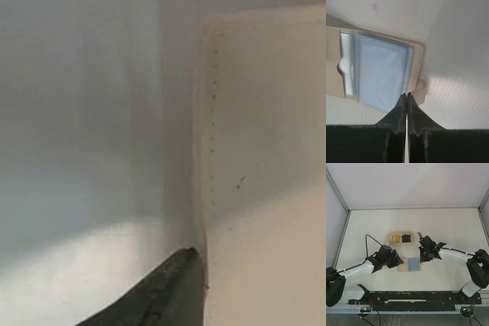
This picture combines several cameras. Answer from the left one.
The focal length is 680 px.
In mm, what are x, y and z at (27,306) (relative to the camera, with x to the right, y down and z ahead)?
(-29, 32, 160)

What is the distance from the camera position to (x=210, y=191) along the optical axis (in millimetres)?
167

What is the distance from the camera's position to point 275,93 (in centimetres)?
16.5

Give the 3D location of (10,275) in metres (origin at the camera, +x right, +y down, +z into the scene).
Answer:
(-0.032, 0.024, 0.156)

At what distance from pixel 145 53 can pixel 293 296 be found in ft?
0.271

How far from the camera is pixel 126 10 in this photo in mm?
146

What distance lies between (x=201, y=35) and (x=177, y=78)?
0.036 ft

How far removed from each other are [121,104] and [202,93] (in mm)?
19

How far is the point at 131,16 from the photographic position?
14.7 cm

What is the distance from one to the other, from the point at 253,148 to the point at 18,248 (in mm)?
58

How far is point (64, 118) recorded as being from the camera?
0.149 m

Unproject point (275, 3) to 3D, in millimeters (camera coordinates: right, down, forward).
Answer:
(27, -37, 158)

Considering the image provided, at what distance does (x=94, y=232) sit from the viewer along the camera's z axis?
0.160m

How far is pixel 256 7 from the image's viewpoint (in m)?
0.156

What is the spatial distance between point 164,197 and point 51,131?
0.031 meters

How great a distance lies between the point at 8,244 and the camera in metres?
0.154

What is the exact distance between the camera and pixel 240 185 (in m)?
0.169
